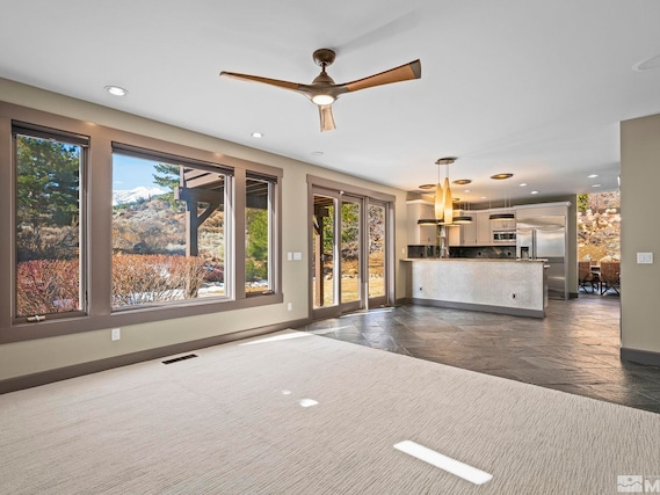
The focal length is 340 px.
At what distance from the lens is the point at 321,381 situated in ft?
10.4

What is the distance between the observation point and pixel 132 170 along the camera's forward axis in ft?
12.5

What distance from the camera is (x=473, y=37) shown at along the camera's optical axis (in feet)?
7.90

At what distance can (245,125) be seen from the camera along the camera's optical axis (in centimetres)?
403

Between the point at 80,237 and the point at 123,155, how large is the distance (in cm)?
101

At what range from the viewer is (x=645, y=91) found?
326 cm

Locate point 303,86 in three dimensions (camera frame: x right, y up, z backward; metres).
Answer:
(-0.19, 1.16, -2.45)

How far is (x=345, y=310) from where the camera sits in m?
6.65

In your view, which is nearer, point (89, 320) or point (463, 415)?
point (463, 415)

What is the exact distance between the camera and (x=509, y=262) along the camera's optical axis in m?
6.76

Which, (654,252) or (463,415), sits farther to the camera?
(654,252)

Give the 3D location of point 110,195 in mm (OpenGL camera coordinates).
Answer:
(-2305, 548, -3497)

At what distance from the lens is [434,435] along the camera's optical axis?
2.24m

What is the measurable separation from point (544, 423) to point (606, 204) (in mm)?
13743

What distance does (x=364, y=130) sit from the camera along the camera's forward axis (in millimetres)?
4255

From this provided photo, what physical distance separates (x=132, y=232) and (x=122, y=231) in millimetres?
110

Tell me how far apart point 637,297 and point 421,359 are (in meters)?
2.45

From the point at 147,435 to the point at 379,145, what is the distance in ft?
13.9

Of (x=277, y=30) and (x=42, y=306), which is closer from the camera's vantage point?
(x=277, y=30)

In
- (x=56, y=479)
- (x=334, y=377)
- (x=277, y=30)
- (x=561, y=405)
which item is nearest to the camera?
(x=56, y=479)

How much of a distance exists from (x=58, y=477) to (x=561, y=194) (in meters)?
10.6

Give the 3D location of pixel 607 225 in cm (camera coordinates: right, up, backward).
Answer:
(981, 78, -1254)

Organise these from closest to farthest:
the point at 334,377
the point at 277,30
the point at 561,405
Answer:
the point at 277,30, the point at 561,405, the point at 334,377
